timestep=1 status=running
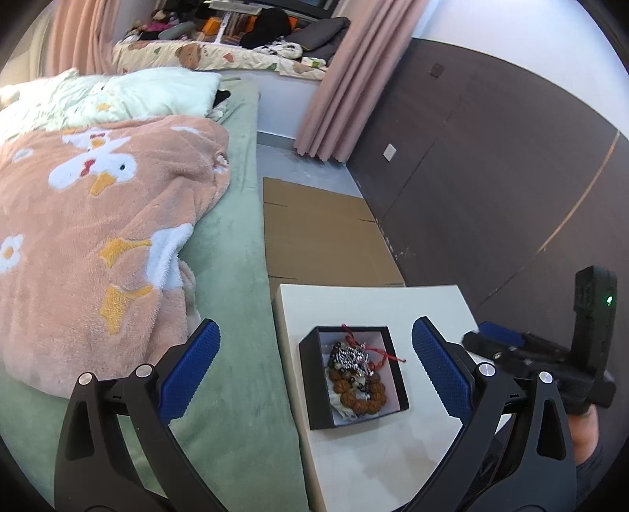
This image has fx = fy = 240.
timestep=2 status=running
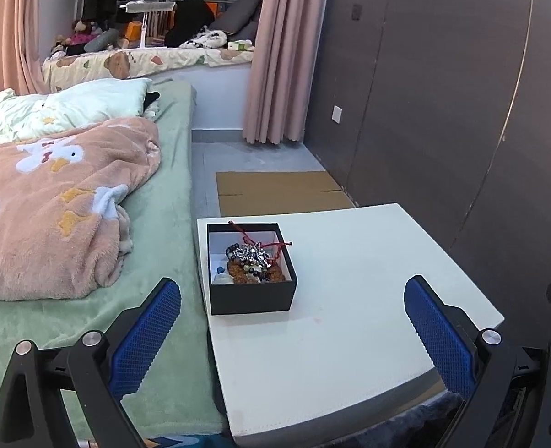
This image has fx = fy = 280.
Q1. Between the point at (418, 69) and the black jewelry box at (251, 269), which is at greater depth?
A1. the point at (418, 69)

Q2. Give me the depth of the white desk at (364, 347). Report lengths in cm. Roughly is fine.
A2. 33 centimetres

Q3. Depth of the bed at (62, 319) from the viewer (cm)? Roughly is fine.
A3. 28 centimetres

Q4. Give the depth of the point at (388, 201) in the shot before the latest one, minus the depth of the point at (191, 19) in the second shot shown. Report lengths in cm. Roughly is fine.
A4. -26 centimetres

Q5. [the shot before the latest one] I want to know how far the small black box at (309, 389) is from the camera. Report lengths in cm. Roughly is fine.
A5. 25 centimetres

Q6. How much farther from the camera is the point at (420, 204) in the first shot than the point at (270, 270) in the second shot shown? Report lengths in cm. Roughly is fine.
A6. 74 centimetres

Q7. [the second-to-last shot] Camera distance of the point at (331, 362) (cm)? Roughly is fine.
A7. 27 centimetres

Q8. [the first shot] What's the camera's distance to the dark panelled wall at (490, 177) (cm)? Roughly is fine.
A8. 75 centimetres

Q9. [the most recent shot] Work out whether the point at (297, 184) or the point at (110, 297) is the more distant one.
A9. the point at (297, 184)

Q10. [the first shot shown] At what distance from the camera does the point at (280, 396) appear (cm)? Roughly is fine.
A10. 25 centimetres

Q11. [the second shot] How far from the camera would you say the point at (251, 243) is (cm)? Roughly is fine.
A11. 42 centimetres

